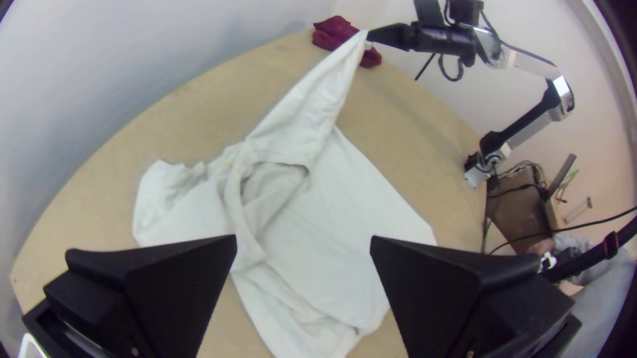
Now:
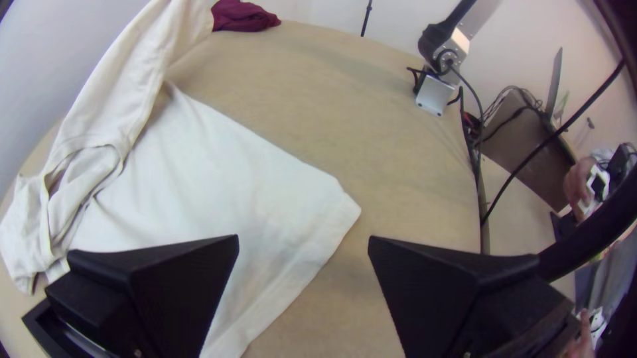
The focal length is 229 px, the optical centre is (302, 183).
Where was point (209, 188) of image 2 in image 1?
[372, 217]
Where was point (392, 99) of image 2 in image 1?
[453, 172]
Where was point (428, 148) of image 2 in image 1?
[464, 212]
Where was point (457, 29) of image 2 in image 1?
[506, 143]
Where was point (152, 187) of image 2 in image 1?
[336, 208]
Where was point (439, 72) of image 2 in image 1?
[485, 170]
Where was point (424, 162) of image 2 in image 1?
[461, 221]
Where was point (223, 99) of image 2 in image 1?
[367, 148]
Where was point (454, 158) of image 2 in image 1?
[475, 220]
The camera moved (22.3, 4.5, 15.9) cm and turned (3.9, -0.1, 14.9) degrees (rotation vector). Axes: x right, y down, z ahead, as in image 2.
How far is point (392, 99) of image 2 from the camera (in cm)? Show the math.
Match in image 1: (453, 172)
Lens distortion: too large to triangulate
Depth by eye: about 34.2 cm
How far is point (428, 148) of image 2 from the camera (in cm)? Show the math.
Match in image 1: (464, 212)
Lens distortion: too large to triangulate
Depth by eye: about 28.3 cm
